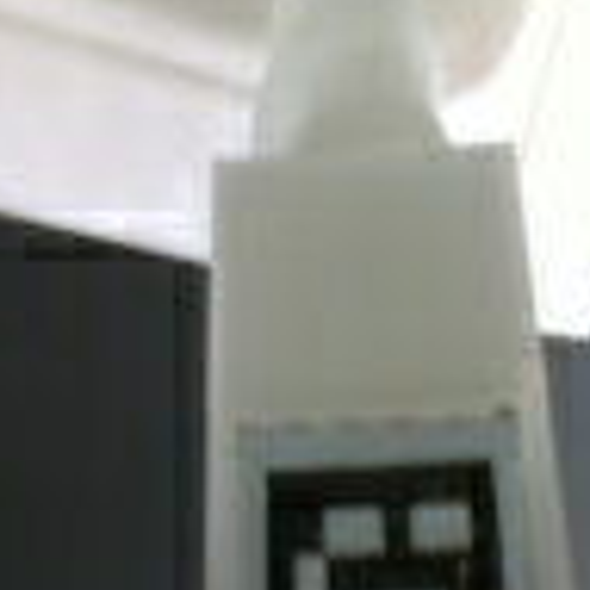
(1) What's the depth of the spot at (46, 375) in this frame (mm)? No need to be exact. Write numbers in words.
Solution: two hundred thirteen millimetres
(2) What's the depth to the spot at (499, 127) (mm)? No need to be exact. Write numbers in words.
Solution: one hundred fifty-four millimetres
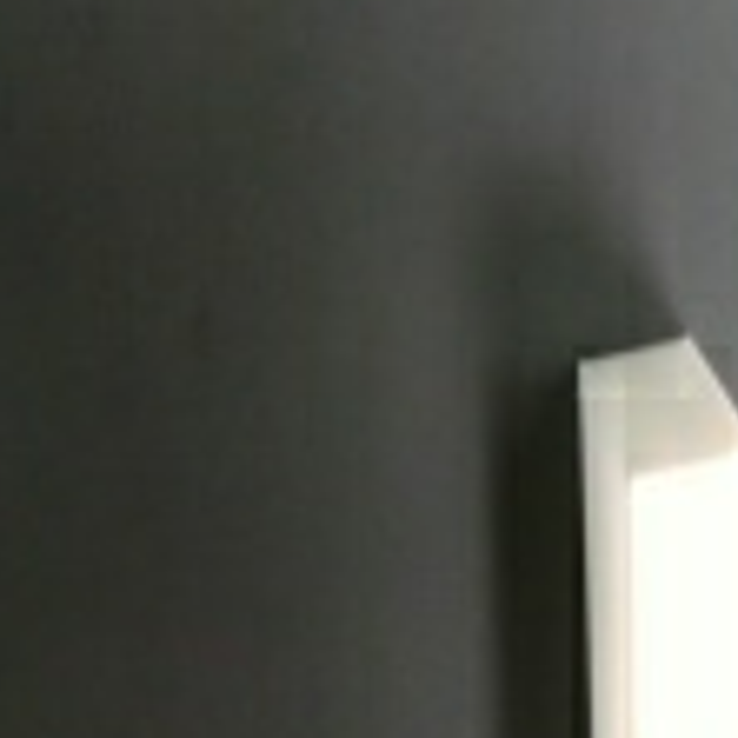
(3) What's the depth of the spot at (688, 415) in this frame (mm)? No need to be exact. Write numbers in words.
Solution: one hundred seventy-one millimetres
(4) What's the depth to the spot at (282, 249) (mm)? No need to be exact. Write numbers in words.
Solution: one hundred eighty-one millimetres
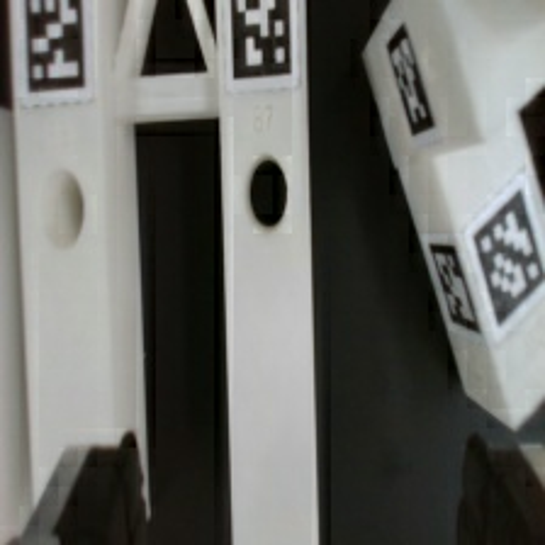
(5) What's the depth of the spot at (322, 349) in this frame (mm)? No need to be exact. Write numbers in words.
Solution: one hundred sixty-six millimetres
(6) What's the depth to the spot at (361, 473) (mm)? No need to be exact. Write numbers in words.
Solution: one hundred sixty-eight millimetres
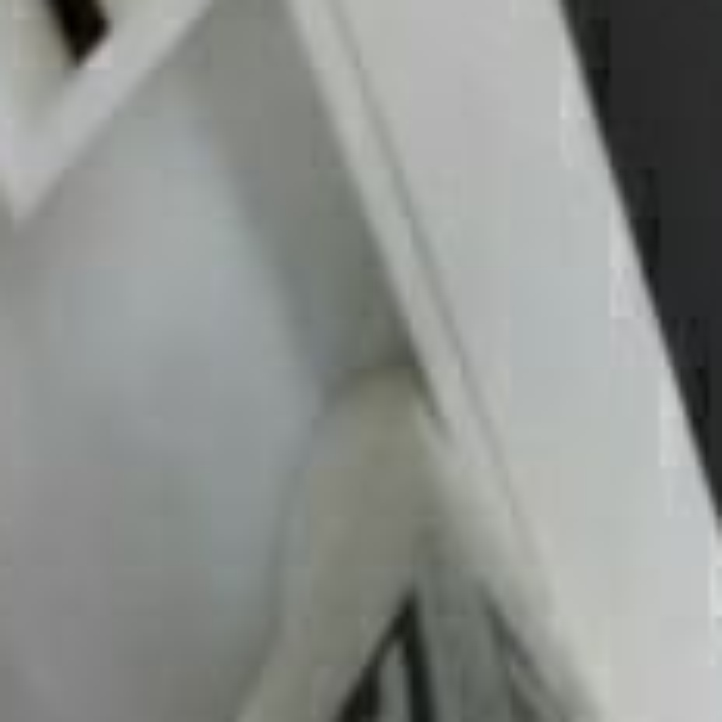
(7) What's the depth of the spot at (488, 9) in this frame (mm)? No need to be exact. Write numbers in words.
Solution: one hundred eight millimetres
(8) What's the depth to the spot at (115, 407) (mm)? No need to be exact. Write numbers in words.
Solution: one hundred thirty-seven millimetres
